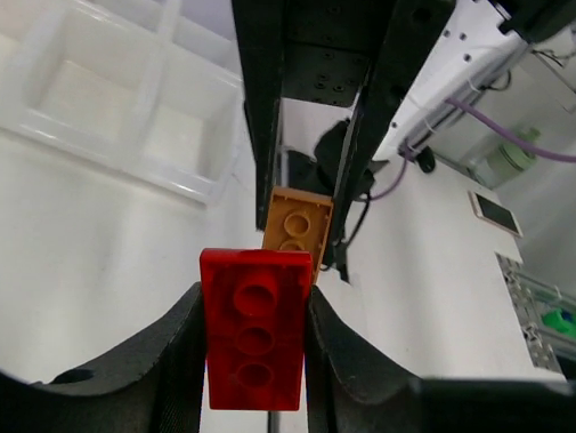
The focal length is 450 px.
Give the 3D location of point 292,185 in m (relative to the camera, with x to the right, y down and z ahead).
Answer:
(0.006, -0.046, 0.677)

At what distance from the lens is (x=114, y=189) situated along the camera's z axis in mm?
507

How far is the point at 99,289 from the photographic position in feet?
1.408

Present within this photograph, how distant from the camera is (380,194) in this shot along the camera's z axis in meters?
0.805

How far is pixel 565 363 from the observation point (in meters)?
0.836

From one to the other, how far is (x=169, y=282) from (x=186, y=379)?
16.61 inches

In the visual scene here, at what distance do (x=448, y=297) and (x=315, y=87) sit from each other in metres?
0.607

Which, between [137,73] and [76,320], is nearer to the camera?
[76,320]

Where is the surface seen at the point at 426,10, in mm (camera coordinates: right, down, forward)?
(49, -72, 162)

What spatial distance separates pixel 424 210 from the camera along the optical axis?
86.4cm

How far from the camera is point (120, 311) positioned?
0.428 meters

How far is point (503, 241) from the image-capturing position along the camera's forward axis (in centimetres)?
97.4

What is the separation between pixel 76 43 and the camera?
0.560 metres

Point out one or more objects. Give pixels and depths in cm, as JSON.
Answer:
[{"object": "red brick", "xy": [256, 327], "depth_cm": 10.3}]

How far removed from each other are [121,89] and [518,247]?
0.924 meters

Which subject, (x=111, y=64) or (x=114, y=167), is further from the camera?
(x=111, y=64)

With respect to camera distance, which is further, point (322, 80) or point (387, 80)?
point (322, 80)

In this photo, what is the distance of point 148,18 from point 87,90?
7.93 inches
